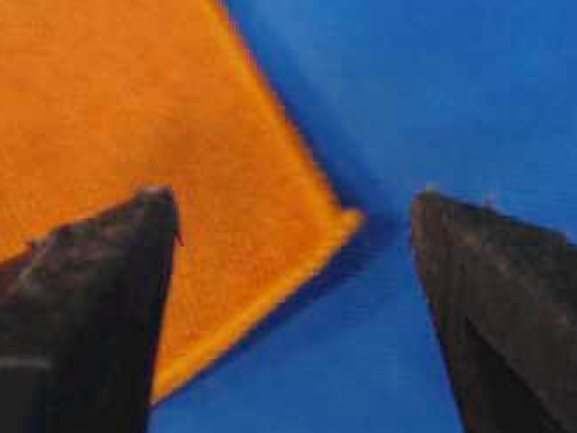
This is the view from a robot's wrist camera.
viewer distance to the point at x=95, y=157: 8.8 in.
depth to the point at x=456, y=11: 9.0 in.
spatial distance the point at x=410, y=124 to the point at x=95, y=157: 2.5 in.
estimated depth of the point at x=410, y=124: 8.9 in.
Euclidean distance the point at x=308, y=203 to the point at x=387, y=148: 0.7 in.
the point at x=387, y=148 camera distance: 8.9 in.
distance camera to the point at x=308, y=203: 8.8 in.
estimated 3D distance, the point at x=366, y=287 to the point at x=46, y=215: 2.5 in.
